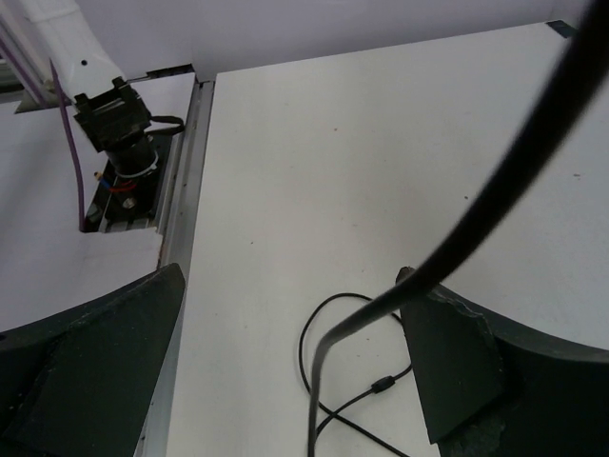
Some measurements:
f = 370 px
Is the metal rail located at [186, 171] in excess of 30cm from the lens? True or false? true
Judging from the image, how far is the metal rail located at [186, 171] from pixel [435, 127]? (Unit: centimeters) 39cm
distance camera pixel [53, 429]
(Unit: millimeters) 72mm
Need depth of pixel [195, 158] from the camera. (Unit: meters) 0.59m
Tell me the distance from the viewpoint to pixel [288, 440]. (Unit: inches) 12in
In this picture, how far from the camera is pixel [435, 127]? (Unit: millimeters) 559mm
